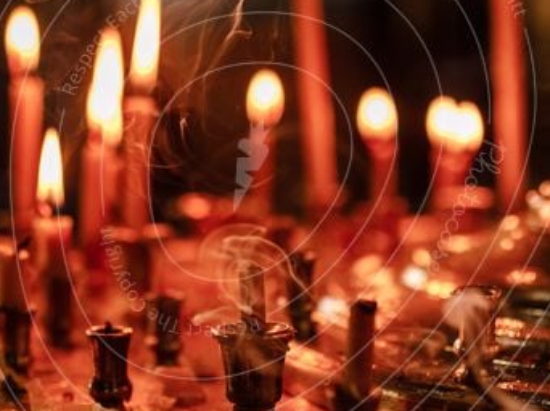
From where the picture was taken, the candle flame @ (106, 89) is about 0.450 metres away.
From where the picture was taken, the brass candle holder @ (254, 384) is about 0.352 metres away.
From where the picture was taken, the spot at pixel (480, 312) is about 0.366 metres away.
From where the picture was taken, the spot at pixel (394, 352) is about 0.390 metres away.
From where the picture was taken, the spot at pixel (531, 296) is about 0.388 metres away.
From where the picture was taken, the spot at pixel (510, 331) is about 0.383 metres away.
